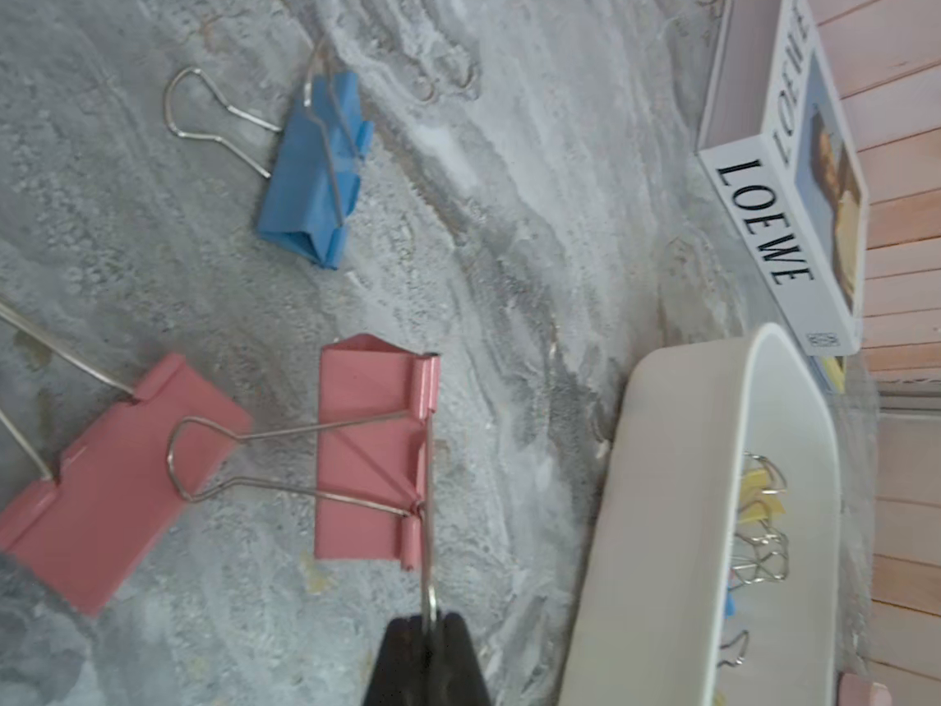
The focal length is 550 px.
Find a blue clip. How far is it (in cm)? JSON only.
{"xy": [315, 177], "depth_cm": 15.5}
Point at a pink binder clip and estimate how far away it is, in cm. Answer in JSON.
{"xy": [80, 527], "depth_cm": 11.7}
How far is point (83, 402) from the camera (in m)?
0.13
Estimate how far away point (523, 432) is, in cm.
23.6
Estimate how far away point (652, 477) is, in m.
0.25
